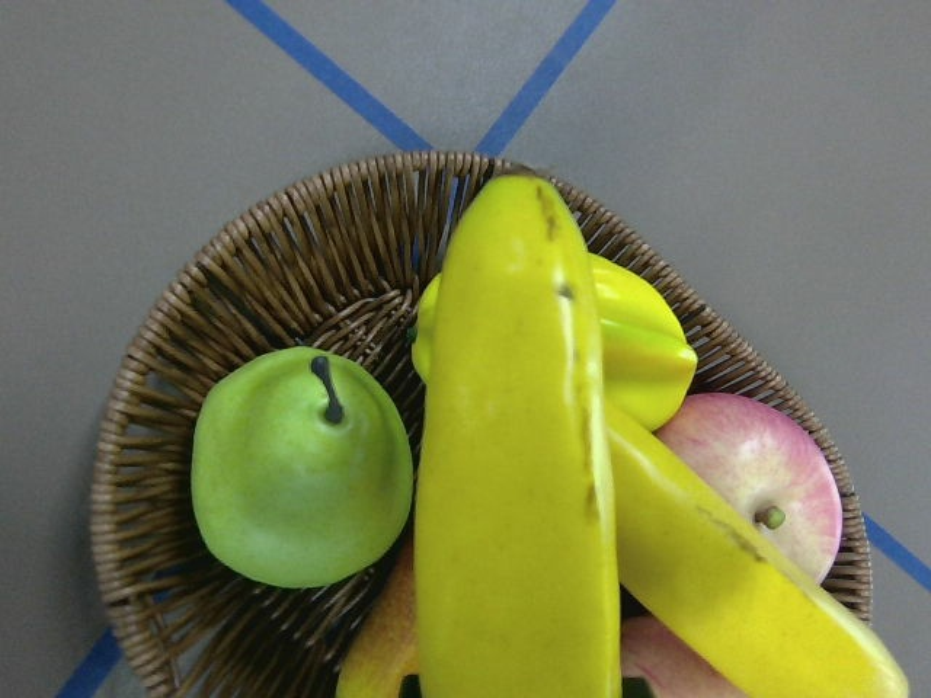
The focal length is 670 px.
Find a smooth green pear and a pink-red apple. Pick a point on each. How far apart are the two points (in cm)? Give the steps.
Smooth green pear: at (301, 464), depth ≈ 18.3 cm
Pink-red apple: at (748, 450), depth ≈ 23.4 cm
Gap in the image plane ≈ 14.3 cm
Depth gap = 23.4 − 18.3 = 5.1 cm
Straight-line distance = √(gap in the image plane² + depth gap²) = √(14.3² + 5.1²) = 15.2 cm
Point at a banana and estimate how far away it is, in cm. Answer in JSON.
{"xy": [515, 560], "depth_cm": 11.8}
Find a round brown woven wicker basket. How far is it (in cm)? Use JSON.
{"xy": [328, 262], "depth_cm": 24.6}
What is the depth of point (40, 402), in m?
0.235
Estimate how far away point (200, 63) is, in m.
0.259
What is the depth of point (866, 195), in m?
0.356
